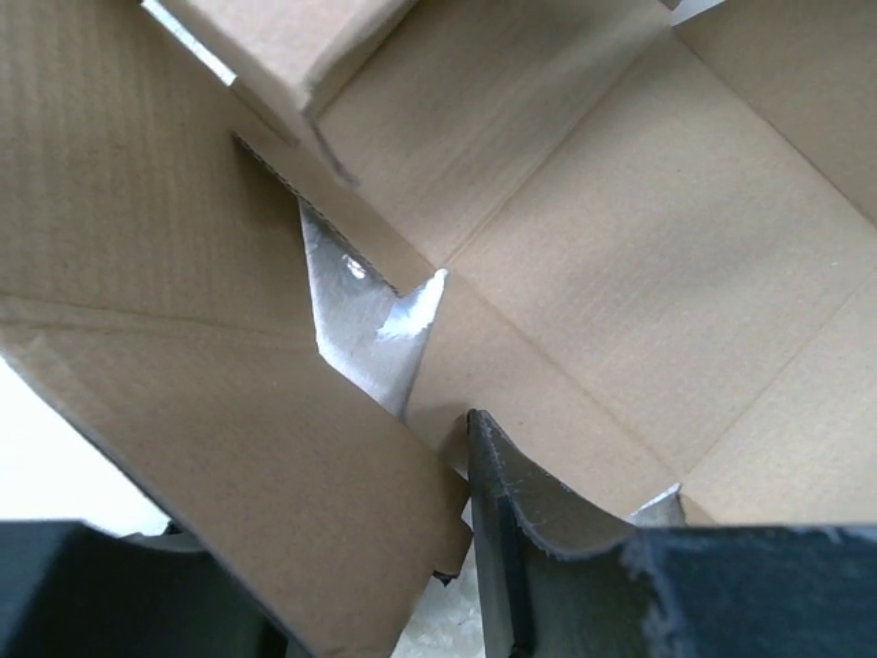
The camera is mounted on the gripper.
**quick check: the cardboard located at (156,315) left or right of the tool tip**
Left, that's it.

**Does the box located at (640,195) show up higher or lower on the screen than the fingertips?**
The box located at (640,195) is higher in the camera image.

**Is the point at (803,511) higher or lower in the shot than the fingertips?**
In the shot, the point at (803,511) appears lower than the fingertips.

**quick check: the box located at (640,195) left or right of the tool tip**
Right, that's it.

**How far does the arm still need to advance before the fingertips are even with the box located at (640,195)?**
6.4 centimeters from the fingertips.

